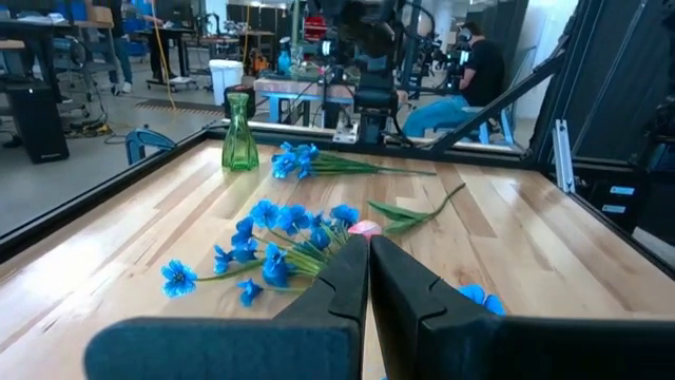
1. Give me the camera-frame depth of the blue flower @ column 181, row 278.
11.6 in
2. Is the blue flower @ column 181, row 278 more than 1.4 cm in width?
yes
